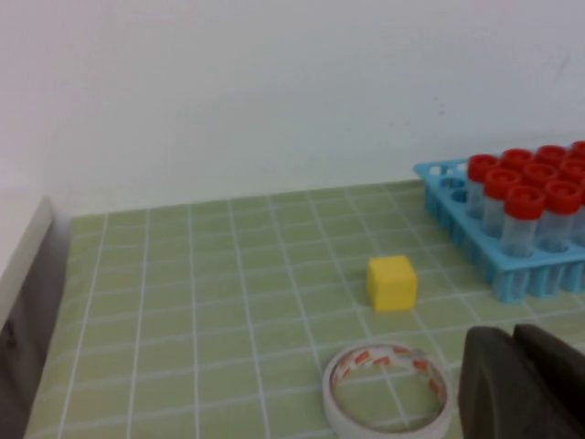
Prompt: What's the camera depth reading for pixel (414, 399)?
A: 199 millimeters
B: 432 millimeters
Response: B

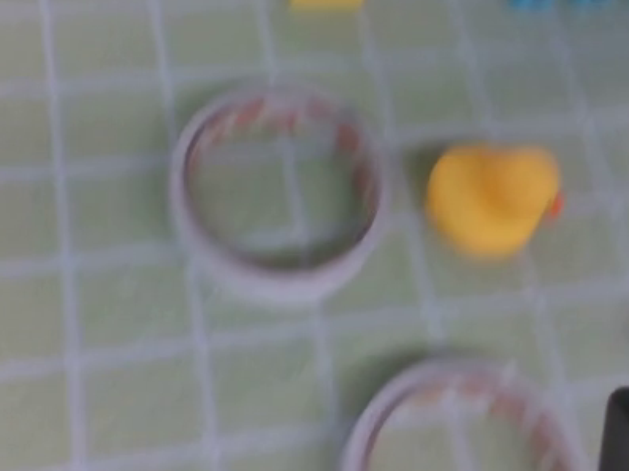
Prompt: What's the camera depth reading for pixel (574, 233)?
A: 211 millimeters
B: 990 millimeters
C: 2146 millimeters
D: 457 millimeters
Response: D

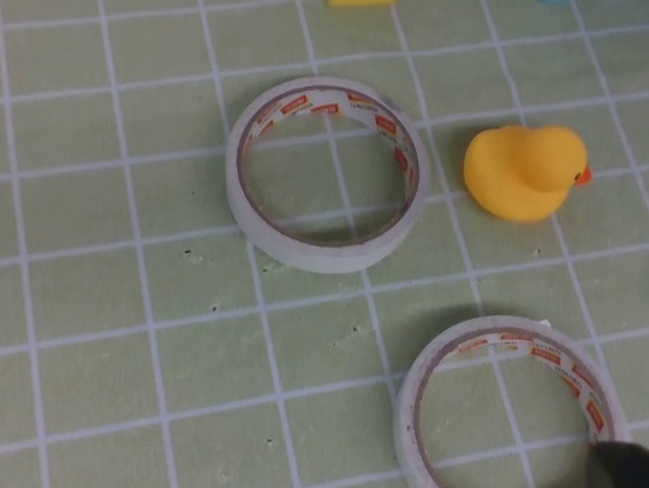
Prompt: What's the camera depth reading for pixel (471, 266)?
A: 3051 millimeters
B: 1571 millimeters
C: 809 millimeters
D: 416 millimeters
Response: D

